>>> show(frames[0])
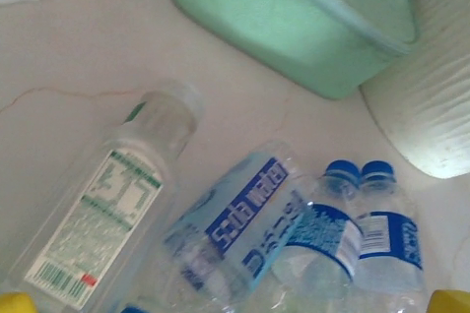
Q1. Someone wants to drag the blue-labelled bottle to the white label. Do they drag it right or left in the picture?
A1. left

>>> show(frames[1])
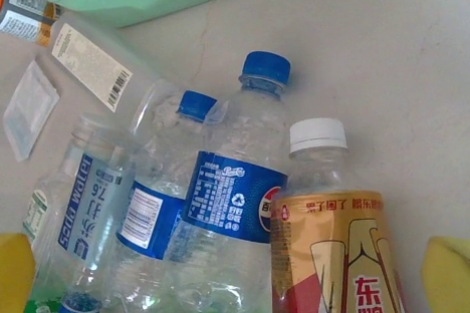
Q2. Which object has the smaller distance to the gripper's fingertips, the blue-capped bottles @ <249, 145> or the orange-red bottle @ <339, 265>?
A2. orange-red bottle

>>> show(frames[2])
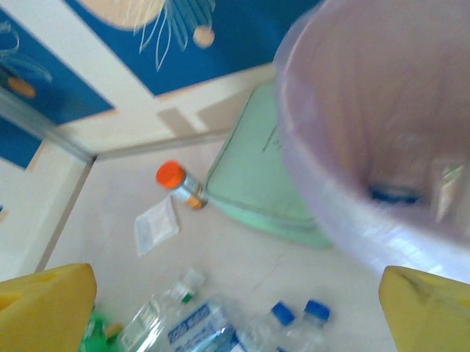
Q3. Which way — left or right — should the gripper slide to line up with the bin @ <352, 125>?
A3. right

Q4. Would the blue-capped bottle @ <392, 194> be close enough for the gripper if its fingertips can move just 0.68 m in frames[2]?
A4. yes

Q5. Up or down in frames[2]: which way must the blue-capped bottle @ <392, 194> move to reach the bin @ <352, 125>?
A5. up

